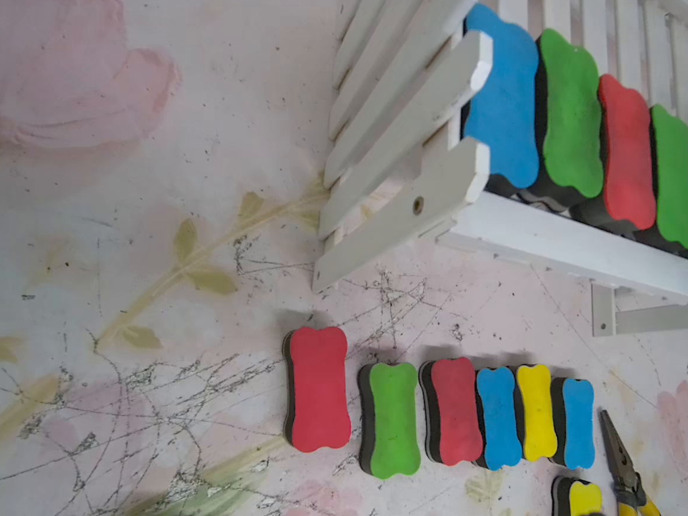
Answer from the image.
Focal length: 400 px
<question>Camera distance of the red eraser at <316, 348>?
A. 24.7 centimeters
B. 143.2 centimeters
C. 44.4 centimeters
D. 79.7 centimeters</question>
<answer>A</answer>
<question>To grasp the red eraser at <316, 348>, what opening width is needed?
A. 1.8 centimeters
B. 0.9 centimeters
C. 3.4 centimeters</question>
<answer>C</answer>
